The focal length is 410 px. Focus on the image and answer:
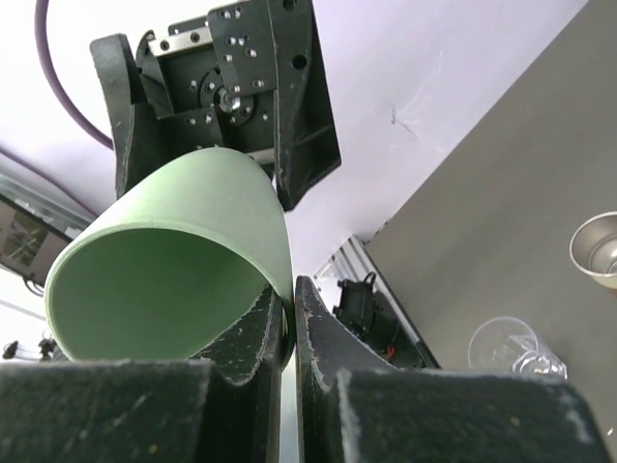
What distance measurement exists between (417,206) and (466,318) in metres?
0.290

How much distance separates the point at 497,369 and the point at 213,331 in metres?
0.499

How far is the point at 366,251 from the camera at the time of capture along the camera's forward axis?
0.913 metres

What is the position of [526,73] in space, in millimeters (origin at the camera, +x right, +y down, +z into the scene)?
(429, -312, 796)

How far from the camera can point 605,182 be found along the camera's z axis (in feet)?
1.840

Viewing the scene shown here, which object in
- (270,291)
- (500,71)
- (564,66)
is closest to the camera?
(270,291)

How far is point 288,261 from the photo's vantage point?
0.143m

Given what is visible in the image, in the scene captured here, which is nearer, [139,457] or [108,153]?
[139,457]

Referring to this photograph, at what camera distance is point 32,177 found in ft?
2.511

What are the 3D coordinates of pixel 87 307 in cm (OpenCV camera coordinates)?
(-7.7, 2.6, 13.9)

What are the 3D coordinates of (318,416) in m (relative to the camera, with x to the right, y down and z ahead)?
(0.001, 0.023, 0.049)

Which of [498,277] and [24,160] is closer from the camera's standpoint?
[498,277]

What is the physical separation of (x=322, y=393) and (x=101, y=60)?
0.817ft

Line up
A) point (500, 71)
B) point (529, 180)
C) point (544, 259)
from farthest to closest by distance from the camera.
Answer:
point (500, 71) > point (529, 180) > point (544, 259)

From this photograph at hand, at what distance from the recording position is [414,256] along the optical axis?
0.786 m

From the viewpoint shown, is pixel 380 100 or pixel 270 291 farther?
pixel 380 100

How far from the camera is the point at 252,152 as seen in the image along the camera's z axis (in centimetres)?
26.5

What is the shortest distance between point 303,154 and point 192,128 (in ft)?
0.272

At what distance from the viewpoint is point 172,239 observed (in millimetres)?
188

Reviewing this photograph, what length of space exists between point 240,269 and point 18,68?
73.0cm

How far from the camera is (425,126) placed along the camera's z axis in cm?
88.6

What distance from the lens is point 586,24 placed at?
739 mm

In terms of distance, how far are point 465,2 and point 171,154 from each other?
75.7 cm
